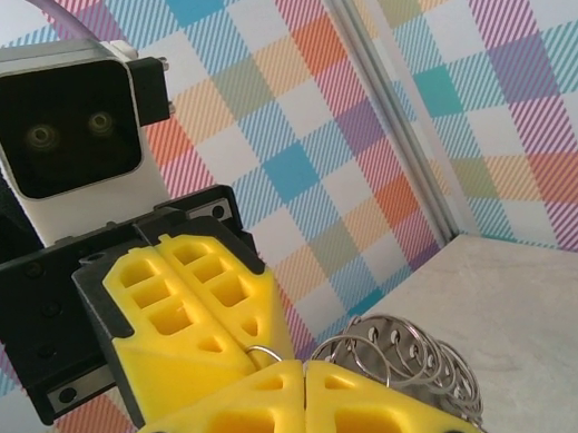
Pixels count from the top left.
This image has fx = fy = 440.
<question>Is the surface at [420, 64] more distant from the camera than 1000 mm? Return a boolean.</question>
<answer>False</answer>
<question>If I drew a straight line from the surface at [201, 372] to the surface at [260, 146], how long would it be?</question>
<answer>70.9 cm.</answer>
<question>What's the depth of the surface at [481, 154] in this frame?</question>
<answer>76.2 cm.</answer>
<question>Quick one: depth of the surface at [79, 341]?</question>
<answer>16.1 cm.</answer>
